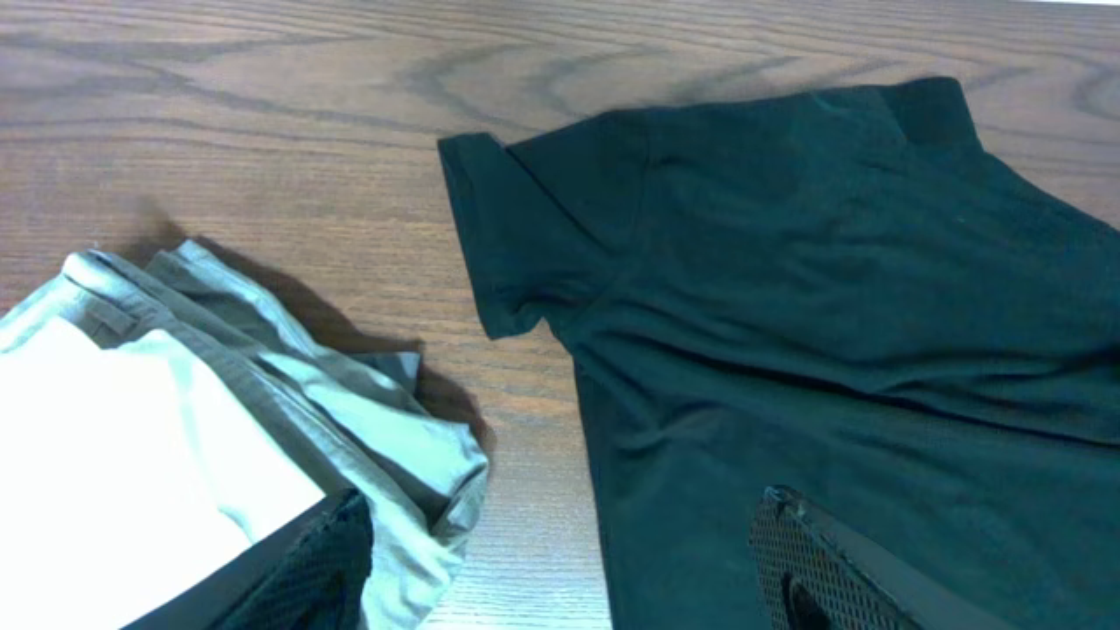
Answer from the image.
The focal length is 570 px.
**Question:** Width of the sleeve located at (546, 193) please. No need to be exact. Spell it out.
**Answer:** Thirteen centimetres

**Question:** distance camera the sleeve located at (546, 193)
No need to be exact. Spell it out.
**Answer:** Forty-one centimetres

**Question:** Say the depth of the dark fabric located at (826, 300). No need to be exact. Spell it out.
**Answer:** Forty-one centimetres

